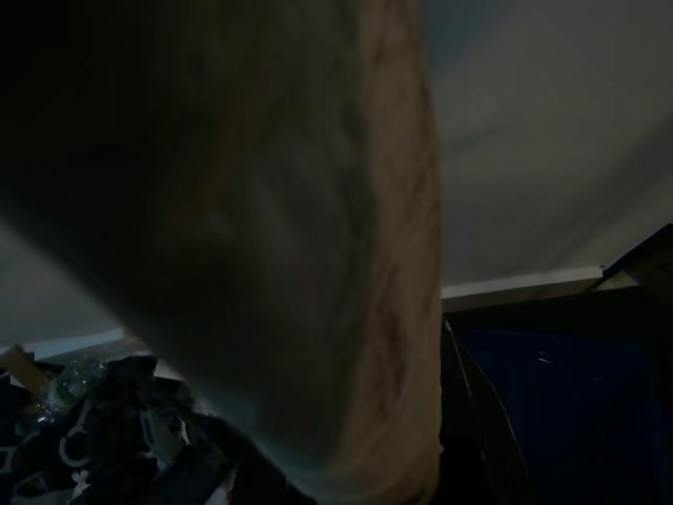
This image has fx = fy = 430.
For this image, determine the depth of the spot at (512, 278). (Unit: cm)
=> ~69.4cm
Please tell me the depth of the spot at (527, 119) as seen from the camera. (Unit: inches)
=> ~14.1in
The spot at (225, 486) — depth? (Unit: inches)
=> ~24.1in
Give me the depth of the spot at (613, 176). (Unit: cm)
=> ~45.7cm
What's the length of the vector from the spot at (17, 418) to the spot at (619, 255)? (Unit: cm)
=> ~97.1cm
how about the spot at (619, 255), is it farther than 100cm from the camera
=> no
